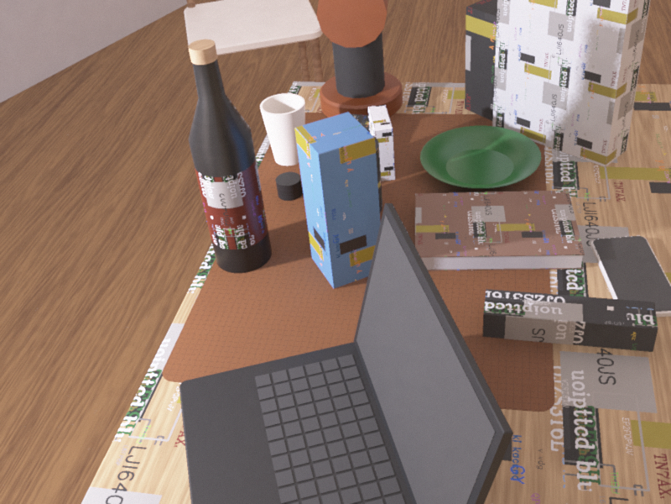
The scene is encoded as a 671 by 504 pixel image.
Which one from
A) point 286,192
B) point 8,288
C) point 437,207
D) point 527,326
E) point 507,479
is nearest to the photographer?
point 507,479

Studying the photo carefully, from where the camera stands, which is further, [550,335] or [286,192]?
[286,192]

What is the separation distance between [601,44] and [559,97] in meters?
0.110

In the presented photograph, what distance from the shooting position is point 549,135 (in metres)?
1.205

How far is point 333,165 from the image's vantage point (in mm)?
894

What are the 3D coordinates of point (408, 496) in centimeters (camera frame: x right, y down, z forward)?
(6.8, 22.7, 73.9)

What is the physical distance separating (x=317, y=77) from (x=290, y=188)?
1.602 meters

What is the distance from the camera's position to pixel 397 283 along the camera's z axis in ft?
2.520

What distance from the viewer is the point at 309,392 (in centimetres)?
84.9

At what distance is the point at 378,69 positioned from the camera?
4.296 feet

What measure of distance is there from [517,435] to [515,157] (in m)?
0.518

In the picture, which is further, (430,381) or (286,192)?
(286,192)

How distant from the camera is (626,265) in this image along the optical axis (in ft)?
3.195

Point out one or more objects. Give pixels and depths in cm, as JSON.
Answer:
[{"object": "bottle", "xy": [226, 170], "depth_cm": 94.3}, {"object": "box", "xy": [340, 196], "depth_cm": 92.2}, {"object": "cup", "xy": [283, 125], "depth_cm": 118.9}, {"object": "phone", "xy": [633, 271], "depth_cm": 96.4}]

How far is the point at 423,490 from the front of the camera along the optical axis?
70.7 centimetres

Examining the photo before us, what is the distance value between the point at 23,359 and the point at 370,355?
5.167 feet

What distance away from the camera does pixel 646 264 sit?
973mm

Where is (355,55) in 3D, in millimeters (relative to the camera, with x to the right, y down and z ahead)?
(32, -316, 1279)
